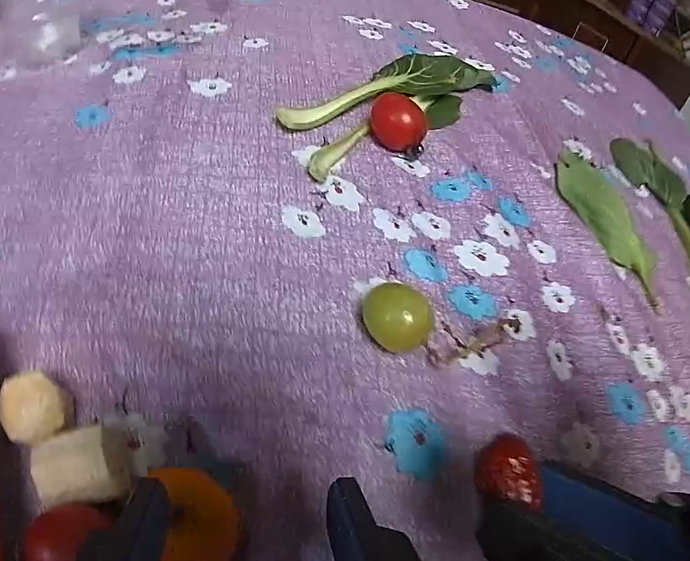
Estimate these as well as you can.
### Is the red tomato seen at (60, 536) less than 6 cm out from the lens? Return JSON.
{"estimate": false}

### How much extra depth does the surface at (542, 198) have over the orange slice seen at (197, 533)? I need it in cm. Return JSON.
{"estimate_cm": 16.8}

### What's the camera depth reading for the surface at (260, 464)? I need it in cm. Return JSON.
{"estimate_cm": 15.0}

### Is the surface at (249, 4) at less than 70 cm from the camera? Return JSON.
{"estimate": true}

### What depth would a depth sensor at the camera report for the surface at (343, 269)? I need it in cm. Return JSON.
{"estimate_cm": 20.9}

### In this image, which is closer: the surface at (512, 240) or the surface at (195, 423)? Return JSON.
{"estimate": "surface at (195, 423)"}

